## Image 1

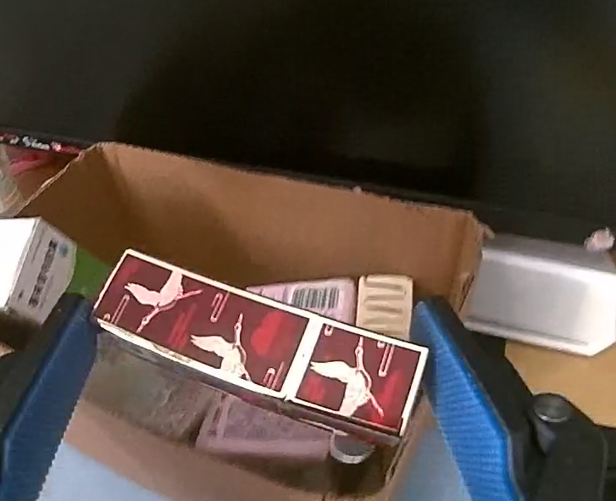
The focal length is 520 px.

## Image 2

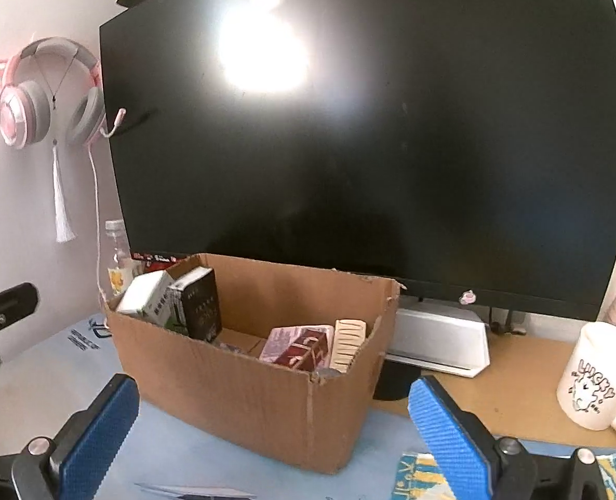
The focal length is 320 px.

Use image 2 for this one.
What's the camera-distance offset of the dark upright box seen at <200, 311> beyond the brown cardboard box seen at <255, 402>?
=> approx. 0.061 m
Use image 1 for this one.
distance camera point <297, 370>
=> approx. 0.106 m
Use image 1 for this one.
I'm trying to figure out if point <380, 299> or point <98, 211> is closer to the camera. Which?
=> point <380, 299>
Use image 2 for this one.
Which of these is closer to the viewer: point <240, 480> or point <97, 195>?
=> point <240, 480>
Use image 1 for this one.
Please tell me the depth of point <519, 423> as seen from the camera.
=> approx. 0.076 m
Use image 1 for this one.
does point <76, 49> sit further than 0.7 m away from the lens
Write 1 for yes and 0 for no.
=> 0
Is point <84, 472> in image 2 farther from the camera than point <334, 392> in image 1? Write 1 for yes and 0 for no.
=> 0
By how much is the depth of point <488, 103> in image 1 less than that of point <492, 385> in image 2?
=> 0.070 m
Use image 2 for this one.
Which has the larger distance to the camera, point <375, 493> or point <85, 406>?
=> point <85, 406>
